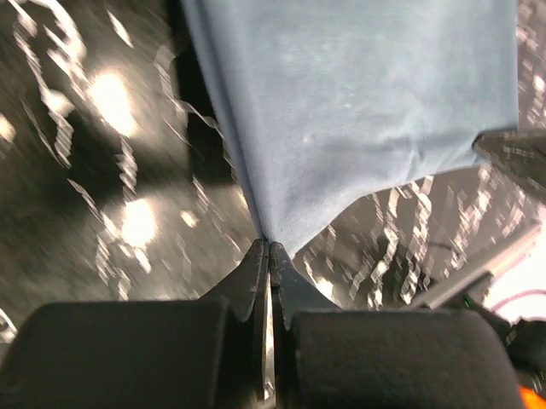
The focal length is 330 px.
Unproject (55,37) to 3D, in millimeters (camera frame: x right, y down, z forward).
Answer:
(-83, -65, 125)

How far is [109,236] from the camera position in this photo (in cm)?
16.4

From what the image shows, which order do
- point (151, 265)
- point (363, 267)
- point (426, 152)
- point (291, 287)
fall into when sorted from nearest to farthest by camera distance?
point (291, 287) < point (151, 265) < point (426, 152) < point (363, 267)

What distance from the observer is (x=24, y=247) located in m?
0.144

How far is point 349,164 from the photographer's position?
0.723 ft

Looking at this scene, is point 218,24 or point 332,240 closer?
point 218,24

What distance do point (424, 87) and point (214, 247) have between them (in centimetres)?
18.9

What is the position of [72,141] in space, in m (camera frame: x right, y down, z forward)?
(-0.086, -0.029, 0.141)

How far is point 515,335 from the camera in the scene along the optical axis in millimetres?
415

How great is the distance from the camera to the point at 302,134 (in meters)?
0.197

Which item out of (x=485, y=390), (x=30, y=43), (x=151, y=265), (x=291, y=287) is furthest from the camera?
(x=151, y=265)

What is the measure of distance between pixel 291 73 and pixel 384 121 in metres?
0.083

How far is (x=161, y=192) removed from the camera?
0.565 ft

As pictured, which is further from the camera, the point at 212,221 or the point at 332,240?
the point at 332,240

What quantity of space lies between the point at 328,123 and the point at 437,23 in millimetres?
118

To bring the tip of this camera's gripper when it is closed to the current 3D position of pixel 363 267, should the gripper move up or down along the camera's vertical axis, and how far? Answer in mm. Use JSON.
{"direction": "down", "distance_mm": 37}

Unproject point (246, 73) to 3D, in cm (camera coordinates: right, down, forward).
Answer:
(-1.4, -6.8, 16.7)

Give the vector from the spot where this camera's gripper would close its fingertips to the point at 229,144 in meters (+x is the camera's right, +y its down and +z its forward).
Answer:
(-0.023, -0.053, 0.030)

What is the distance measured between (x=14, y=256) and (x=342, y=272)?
234 mm

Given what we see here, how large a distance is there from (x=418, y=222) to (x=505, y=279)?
1.353ft

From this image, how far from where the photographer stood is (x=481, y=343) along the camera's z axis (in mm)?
32

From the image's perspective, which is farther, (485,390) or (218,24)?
(218,24)

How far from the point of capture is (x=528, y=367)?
0.387 m

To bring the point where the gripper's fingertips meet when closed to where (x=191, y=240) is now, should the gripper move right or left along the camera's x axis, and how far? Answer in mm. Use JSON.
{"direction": "left", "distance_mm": 46}

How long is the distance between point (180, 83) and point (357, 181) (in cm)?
13.0

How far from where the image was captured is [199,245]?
7.78 inches

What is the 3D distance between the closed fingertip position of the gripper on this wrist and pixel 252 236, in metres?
0.071
